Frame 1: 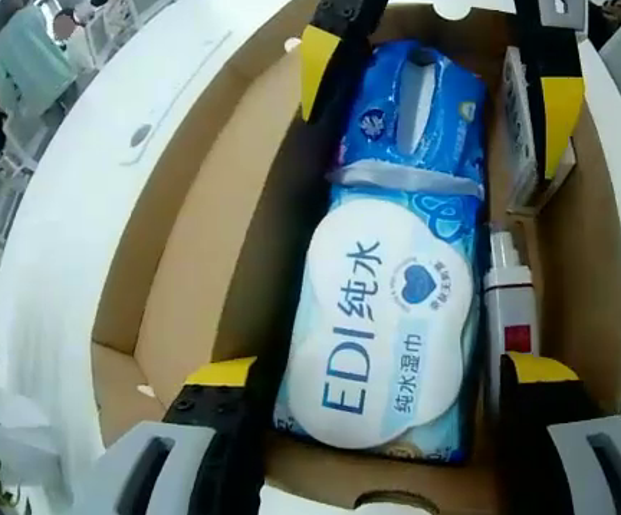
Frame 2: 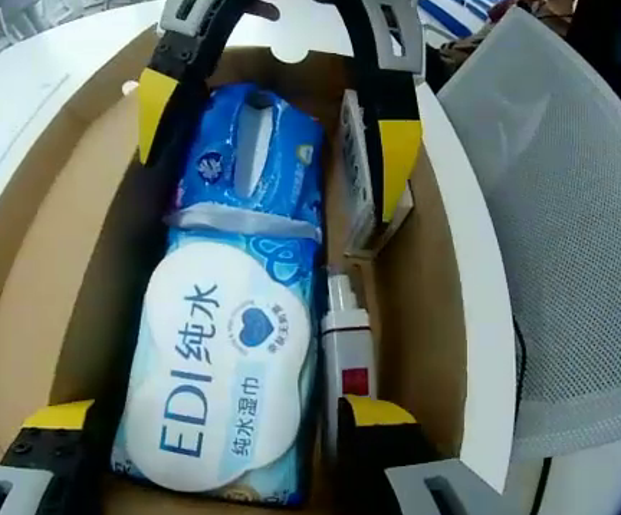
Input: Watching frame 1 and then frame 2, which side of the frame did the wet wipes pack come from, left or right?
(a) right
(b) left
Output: a
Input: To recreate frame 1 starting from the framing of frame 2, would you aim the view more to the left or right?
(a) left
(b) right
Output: a
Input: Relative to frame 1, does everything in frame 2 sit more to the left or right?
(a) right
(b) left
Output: b
